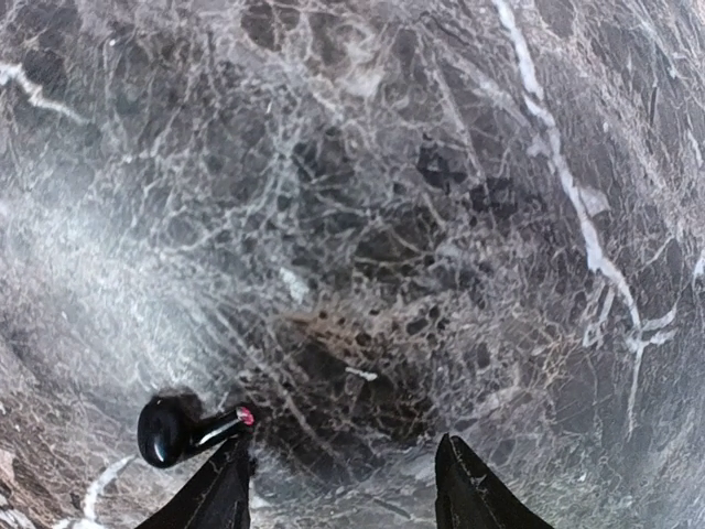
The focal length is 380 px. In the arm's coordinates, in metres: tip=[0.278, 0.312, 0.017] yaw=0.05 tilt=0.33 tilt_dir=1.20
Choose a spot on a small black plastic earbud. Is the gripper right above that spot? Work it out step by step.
Small black plastic earbud: pixel (170, 438)
Going straight down, the gripper lands at: (340, 447)
Gap right in the image ~ -0.046 m
Gap up in the image ~ 0.009 m
Image right, in the arm's axes = (cos(yaw), sin(yaw)) = (cos(0.05), sin(0.05)) = (0.999, 0.050)
Image up, in the arm's axes = (-sin(yaw), cos(yaw)) = (-0.050, 0.999)
Move = gap right * image right + gap up * image up = -0.046 * (0.999, 0.050) + 0.009 * (-0.050, 0.999) = (-0.046, 0.007) m
Target = tip + move = (0.278, 0.312) + (-0.046, 0.007) = (0.232, 0.319) m
Distance to move = sqrt((-0.046)**2 + 0.007**2) = 0.047 m
Lined up (within 0.02 m)? 0.047 >= 0.02, so no
